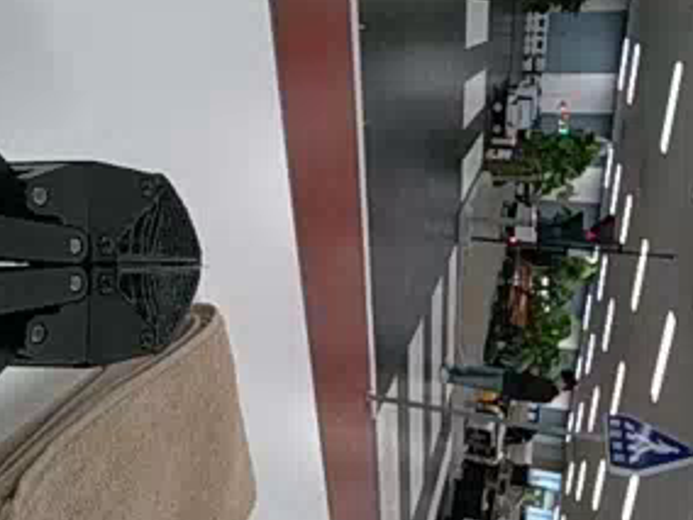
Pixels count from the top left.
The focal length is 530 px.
The z-distance from the camera to pixel (467,74) is 20.6 feet.
Seen from the camera, pixel (281,301) lies at a depth of 1.7 feet.
The photo places pixel (433,242) at a depth of 17.3 feet.
Seen from the camera, pixel (81,45) lies at a depth of 0.9 feet.
